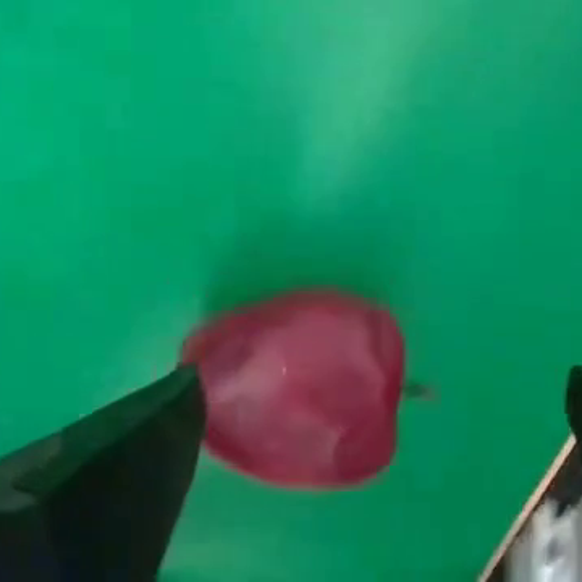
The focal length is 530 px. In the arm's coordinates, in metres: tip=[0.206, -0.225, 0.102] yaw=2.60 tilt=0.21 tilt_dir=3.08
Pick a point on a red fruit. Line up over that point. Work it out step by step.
Red fruit: at (298, 388)
Going straight down, the gripper lands at: (354, 332)
Offset right in the image ≈ -0.017 m
Offset up in the image ≈ -0.011 m
Image right, in the arm's axes = (cos(yaw), sin(yaw)) = (cos(2.60), sin(2.60)) = (-0.857, 0.516)
Image up, in the arm's axes = (-sin(yaw), cos(yaw)) = (-0.516, -0.857)
Move = offset right × image right + offset up × image up = -0.017 × (-0.857, 0.516) + (-0.011) × (-0.516, -0.857) = (0.020, 0.001) m
Goal = tip + move = (0.206, -0.225) + (0.020, 0.001) = (0.226, -0.224) m
Length of the move = √(0.020² + 0.001²) = 0.02002 m
Lined up to begin with (within 0.02 m)? 0.02002 ≥ 0.02, so no
